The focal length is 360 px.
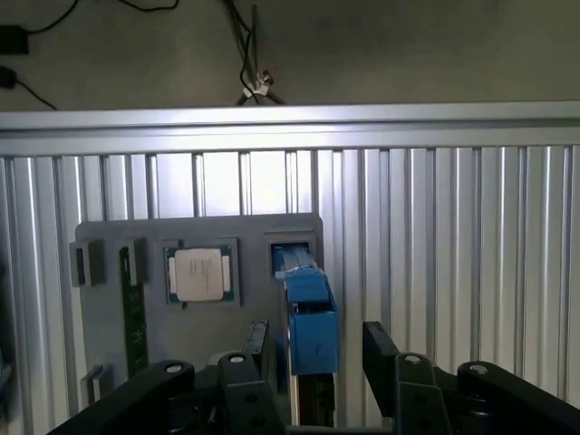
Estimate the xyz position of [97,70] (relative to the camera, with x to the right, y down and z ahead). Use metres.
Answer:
(-0.602, -0.475, 1.107)

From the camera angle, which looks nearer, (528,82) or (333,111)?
(333,111)

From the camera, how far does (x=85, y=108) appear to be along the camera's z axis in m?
1.116

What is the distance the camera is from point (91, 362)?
302 millimetres

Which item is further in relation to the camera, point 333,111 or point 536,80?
point 536,80

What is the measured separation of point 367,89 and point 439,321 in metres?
0.947

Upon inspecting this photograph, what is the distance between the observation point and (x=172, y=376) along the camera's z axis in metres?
0.094

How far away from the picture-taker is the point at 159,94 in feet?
3.657

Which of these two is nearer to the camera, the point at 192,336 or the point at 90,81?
the point at 192,336

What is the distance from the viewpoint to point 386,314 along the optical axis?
310mm

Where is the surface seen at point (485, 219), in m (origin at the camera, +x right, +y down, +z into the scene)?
(0.170, -0.002, 0.308)

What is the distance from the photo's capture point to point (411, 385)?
8.7cm

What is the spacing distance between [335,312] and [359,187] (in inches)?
6.87

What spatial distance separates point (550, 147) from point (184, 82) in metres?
1.050

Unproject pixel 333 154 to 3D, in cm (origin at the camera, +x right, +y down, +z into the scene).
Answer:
(3.7, -5.7, 30.3)

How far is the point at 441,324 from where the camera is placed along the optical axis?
31.2 cm

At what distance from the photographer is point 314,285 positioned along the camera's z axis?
0.145 meters

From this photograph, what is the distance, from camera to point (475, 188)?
308mm

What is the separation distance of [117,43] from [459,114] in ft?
3.780

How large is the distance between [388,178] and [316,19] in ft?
3.235

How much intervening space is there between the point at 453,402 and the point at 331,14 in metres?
1.218
